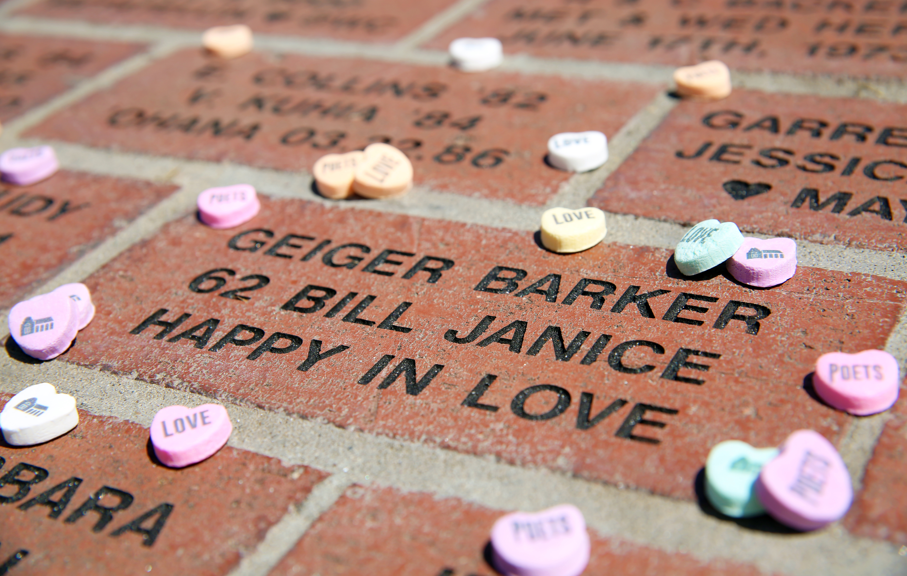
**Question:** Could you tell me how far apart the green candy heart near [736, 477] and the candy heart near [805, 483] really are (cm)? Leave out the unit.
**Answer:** 1.4

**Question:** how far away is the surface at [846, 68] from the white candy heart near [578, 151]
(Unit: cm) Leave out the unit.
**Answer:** 10.2

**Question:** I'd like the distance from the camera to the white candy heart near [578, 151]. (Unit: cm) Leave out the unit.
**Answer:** 31.5

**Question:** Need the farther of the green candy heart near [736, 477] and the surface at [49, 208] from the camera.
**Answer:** surface at [49, 208]

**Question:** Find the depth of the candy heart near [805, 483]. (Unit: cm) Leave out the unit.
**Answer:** 21.9

